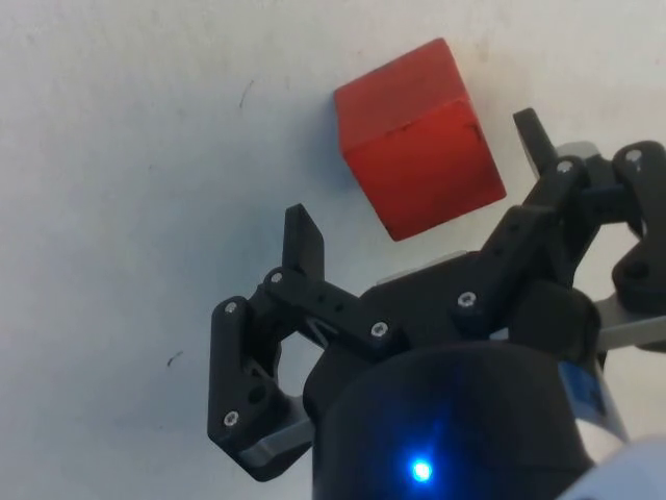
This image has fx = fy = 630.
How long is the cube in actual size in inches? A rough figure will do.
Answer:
roughly 3 inches
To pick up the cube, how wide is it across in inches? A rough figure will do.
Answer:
roughly 2 inches
